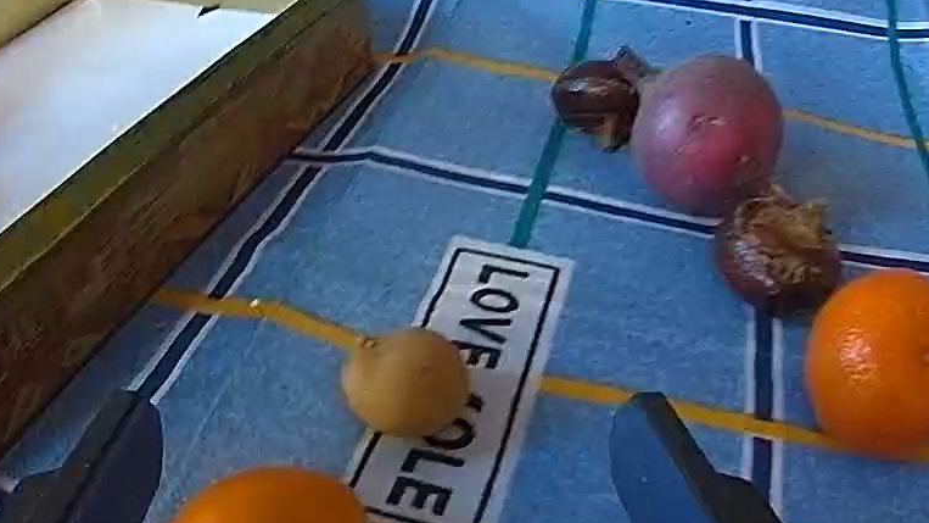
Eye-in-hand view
**Question:** Suppose the frame gets spun around a half turn. Would the yellowish round fruit near (406,380) then be to the left or right of the purple round fruit near (706,134)?
**Answer:** right

**Question:** To push the purple round fruit near (706,134) closer to the yellowish round fruit near (406,380), which way in the camera image should the gripper shove it, left or right?
**Answer:** left

